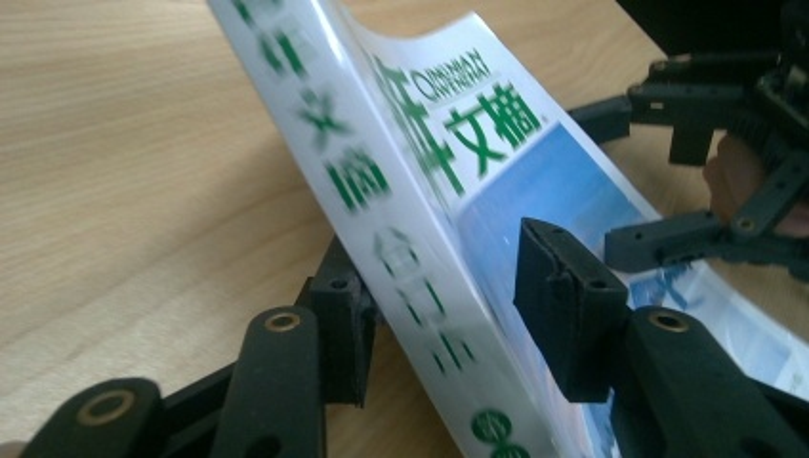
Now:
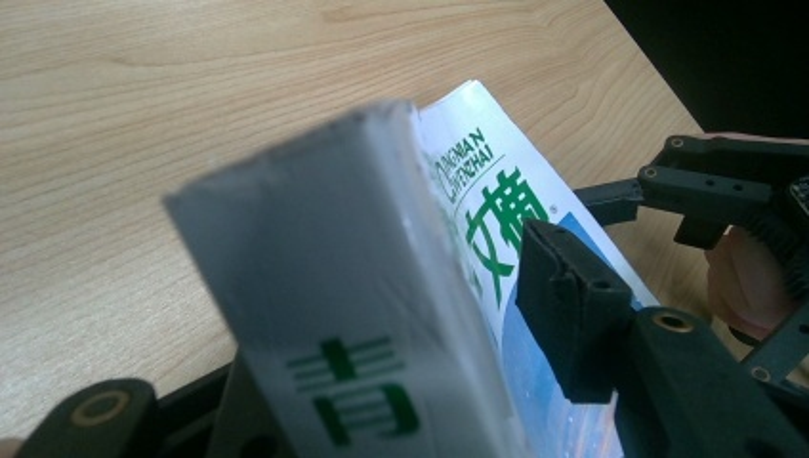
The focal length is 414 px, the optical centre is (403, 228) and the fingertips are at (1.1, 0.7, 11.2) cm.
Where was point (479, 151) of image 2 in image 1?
[476, 67]
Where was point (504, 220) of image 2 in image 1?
[499, 120]
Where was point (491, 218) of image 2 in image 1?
[484, 117]
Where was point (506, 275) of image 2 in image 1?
[495, 159]
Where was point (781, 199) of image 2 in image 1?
[751, 94]
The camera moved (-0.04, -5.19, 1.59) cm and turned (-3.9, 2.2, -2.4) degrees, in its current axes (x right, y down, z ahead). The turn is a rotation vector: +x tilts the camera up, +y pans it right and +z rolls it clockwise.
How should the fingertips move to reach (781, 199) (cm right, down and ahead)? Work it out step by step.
Match in image 1: (751, 94)
Lens distortion: small
Corrected for the turn = (751, 94) rotated by (3.9, -2.2, 2.4) degrees = (738, 81)
Disparity in y = 81 - 199 = -118 px
Pixels from centre = 81 - 228 = -147 px
Depth = (focal length * move down - pixels from centre * move ahead) / disparity = (414 * (-5.19) - (-147) * 1.59) / (-118) = (-2148.66 - (-233.73)) / (-118) = -1914.93 / (-118) = 16.2 cm
Right of the camera = (x - centre x) * depth / focal length = (781 - 403) * 16.2 / 414 = 14.8 cm
Down from the camera = (y - centre y) * depth / focal length = (199 - 228) * 16.2 / 414 = -1.1 cm
From the fingertips = (right, down, depth) - fingertips = (14.8, -1.1, 16.2) - (1.1, 0.7, 11.2) = (13.7, -1.8, 5.0) cm
Between the fingers? no
